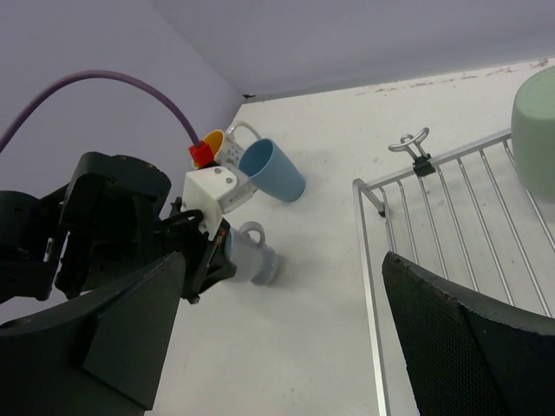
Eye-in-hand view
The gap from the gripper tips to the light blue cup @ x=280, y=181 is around 41.0 cm.
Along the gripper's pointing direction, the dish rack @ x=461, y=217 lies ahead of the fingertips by 17.5 cm.
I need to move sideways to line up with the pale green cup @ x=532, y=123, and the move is 19.0 cm right.
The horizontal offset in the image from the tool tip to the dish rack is 21.4 cm right.
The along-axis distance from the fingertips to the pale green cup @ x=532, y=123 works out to 13.5 cm.
